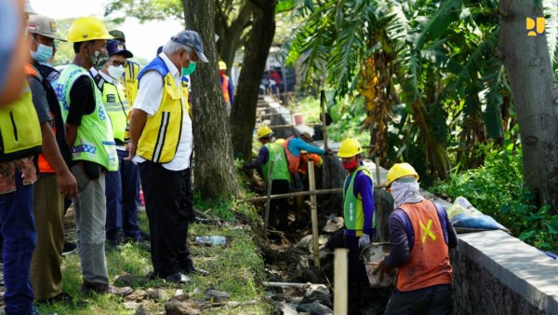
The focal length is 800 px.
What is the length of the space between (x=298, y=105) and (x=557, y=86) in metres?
23.8

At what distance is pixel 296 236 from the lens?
47.1 feet

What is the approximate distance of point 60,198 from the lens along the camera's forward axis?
237 inches

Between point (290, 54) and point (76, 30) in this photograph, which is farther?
point (290, 54)

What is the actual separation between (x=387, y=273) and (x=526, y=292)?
172cm

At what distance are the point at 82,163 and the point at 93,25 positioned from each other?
1.10m

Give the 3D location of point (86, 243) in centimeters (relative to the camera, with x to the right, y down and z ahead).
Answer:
(-151, 68, 631)

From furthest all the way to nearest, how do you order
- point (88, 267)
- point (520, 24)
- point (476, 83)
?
point (476, 83), point (520, 24), point (88, 267)

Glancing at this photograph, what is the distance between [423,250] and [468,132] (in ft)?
21.1

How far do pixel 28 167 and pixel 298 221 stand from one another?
10.5m

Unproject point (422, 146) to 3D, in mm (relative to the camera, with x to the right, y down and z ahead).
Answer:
(2197, -164, 12266)

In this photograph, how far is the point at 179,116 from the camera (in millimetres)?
6902

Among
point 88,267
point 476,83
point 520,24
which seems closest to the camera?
point 88,267

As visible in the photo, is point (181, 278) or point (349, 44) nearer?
point (181, 278)

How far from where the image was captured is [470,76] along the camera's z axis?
10.3m

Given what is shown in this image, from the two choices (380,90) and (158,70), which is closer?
(158,70)

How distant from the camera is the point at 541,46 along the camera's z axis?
28.0ft

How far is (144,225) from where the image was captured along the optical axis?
31.9 feet

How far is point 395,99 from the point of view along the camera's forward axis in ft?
42.5

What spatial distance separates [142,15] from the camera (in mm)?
30656

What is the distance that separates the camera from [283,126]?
22.3 m

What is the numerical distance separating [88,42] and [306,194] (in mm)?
6231

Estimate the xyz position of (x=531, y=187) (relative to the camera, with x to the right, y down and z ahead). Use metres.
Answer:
(2.77, 0.33, 8.80)
